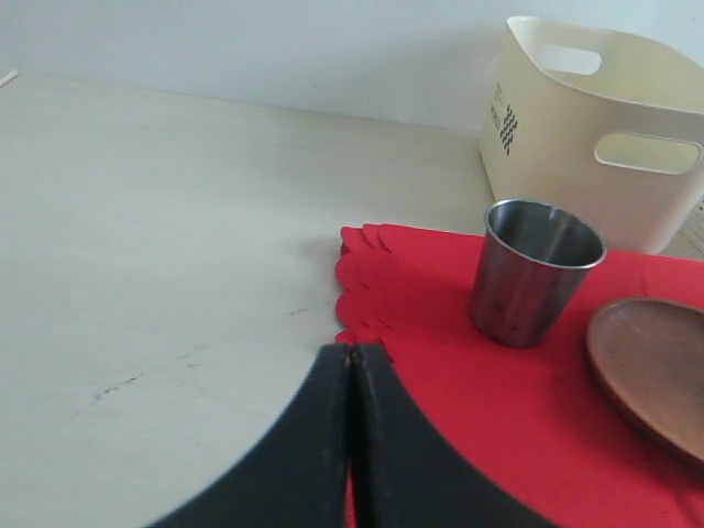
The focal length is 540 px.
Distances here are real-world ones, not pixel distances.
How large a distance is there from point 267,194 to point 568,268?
0.904 feet

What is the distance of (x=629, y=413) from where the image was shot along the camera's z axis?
0.299 metres

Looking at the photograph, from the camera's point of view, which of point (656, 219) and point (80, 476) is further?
point (656, 219)

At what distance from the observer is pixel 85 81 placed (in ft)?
2.100

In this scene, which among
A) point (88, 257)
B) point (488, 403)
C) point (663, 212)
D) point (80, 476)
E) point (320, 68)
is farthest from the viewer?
point (320, 68)

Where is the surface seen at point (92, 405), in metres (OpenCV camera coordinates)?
(-0.137, 0.088, 0.291)

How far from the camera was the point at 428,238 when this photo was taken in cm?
44.0

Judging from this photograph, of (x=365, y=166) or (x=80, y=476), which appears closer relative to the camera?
(x=80, y=476)

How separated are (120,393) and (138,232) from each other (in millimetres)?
154

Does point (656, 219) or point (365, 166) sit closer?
point (656, 219)

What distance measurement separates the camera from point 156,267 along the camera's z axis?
1.270 feet

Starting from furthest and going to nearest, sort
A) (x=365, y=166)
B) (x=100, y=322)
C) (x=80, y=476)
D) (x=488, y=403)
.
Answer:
1. (x=365, y=166)
2. (x=100, y=322)
3. (x=488, y=403)
4. (x=80, y=476)

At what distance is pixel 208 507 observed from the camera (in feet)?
0.199

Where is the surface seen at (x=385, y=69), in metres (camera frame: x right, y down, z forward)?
(0.041, -0.196, 0.628)

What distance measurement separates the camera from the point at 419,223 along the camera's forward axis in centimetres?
47.9

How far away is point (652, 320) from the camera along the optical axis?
1.220 feet

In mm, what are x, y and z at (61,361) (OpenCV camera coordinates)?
(-165, 69, 312)

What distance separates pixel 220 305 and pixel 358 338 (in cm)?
9.6

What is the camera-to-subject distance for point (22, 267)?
371mm

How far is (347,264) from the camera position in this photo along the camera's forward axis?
0.406 meters

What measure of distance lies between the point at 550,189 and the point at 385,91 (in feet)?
0.904

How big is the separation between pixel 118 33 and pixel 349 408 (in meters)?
0.635

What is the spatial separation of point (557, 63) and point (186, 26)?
0.418 metres
